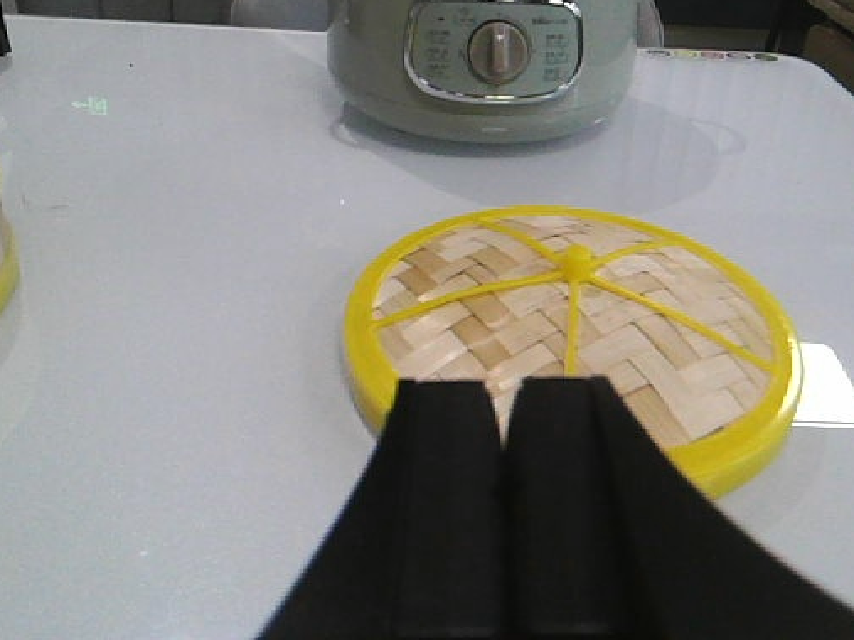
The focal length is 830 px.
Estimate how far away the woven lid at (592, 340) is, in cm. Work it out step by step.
Real size ≈ 21.3 cm
Endpoints: (352, 292), (799, 382)
Size in the image = √((799 - 352)² + (382 - 292)²) = 456 px
Depth = focal length · real size / size in the image = 830 · 21.3 / 456 = 38.8 cm
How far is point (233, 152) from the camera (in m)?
0.59
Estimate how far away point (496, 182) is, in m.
0.57
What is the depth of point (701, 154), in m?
0.64
